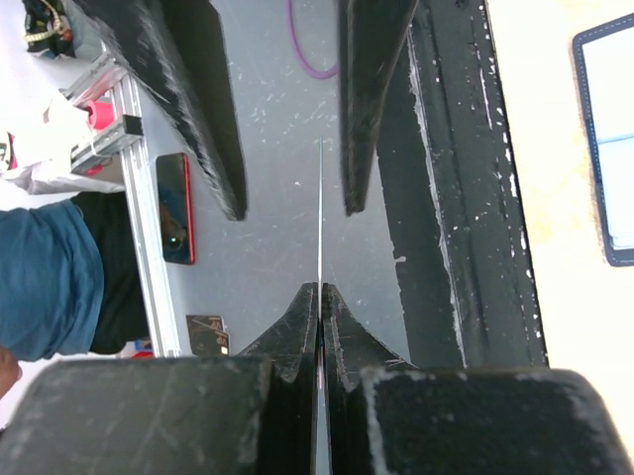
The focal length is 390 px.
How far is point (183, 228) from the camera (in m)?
0.549
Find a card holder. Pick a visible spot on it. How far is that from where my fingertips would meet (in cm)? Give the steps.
Where the fingertips would meet: at (321, 290), depth ≈ 14.9 cm
Card holder: at (604, 48), depth ≈ 25.4 cm
Ahead = object depth - fingertip depth = 25.4 - 14.9 = 10.5 cm
Right of the fingertips ≈ 18.6 cm
Down from the fingertips ≈ -14.6 cm
Distance = sqrt(ahead^2 + right^2 + down^2) = sqrt(10.5^2 + 18.6^2 + (-14.6)^2) = 25.9 cm
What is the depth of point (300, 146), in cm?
41.1
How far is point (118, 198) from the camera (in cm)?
92.3
